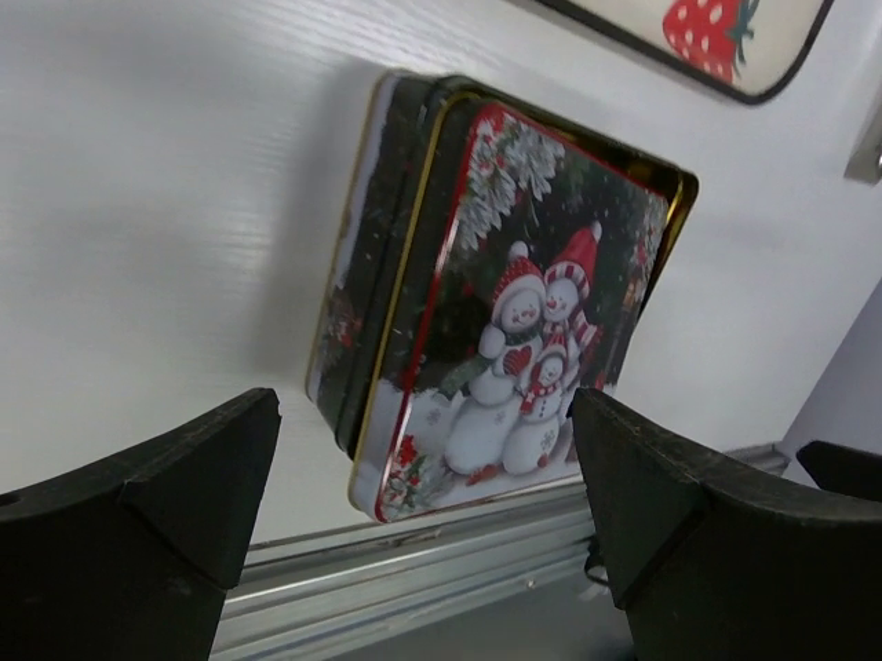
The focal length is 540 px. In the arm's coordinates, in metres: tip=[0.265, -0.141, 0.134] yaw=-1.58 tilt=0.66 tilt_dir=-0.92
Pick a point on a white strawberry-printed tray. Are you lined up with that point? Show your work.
White strawberry-printed tray: at (746, 47)
Going straight down, the gripper lands at: (288, 260)
Error right in the picture ≈ 0.295 m
Error up in the picture ≈ 0.084 m
Picture right, in the arm's axes = (cos(yaw), sin(yaw)) = (cos(-1.58), sin(-1.58)) = (-0.009, -1.000)
Picture up, in the arm's axes = (-sin(yaw), cos(yaw)) = (1.000, -0.009)
Move = error right × picture right + error up × picture up = 0.295 × (-0.009, -1.000) + 0.084 × (1.000, -0.009) = (0.081, -0.296) m
Goal = tip + move = (0.265, -0.141) + (0.081, -0.296) = (0.346, -0.437) m
Distance to move = √(0.081² + (-0.296)²) = 0.307 m
Lined up (within 0.02 m)? 0.307 ≥ 0.02, so no
